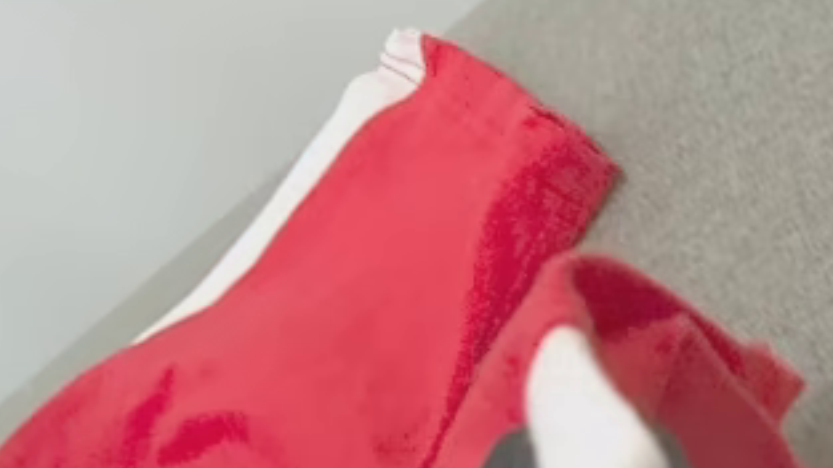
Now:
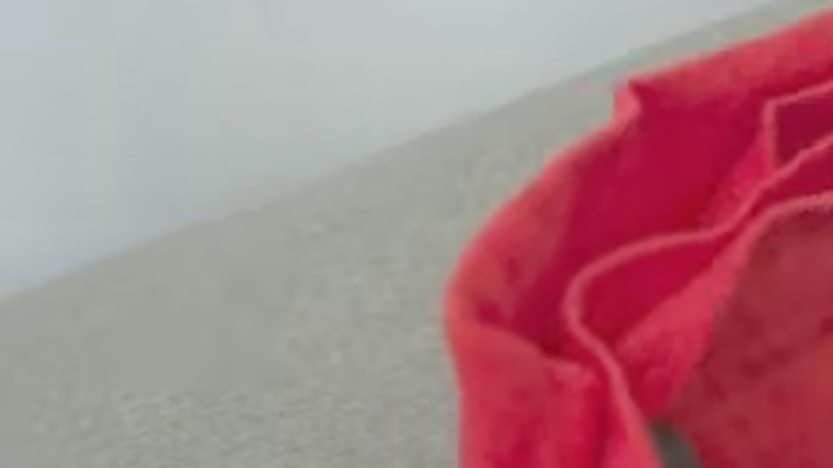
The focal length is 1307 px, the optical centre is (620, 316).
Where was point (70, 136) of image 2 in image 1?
[207, 122]
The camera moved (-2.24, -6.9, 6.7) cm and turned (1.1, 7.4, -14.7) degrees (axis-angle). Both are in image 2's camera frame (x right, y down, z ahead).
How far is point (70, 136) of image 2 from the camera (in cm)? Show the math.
Same point in image 1: (207, 122)
Lens distortion: small
Corrected for the turn = (207, 122) rotated by (-1.1, -7.4, 14.7) degrees = (80, 14)
Shift in y = 14 - 136 = -122 px
Pixels from centre = 14 - 316 = -302 px
Depth = (focal length * move down - pixels from centre * move ahead) / shift = (1307 * (-6.9) - (-302) * 6.7) / (-122) = (-9018.3 - (-2023.4)) / (-122) = -6994.9 / (-122) = 57.3 cm
